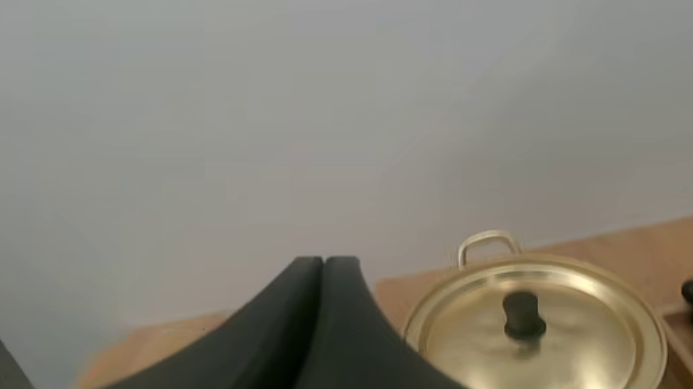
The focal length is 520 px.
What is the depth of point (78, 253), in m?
0.549
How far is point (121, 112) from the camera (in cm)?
49.1
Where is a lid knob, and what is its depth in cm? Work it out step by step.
Location: (526, 325)
Edges: (523, 291), (526, 339)
Apparent size = √((526 − 523)² + (339 − 291)²) = 48 px
Physical size ≈ 3.2 cm
Depth = focal length × physical size ÷ apparent size = 520 × 3.2 ÷ 48 = 34.7 cm
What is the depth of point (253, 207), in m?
0.535
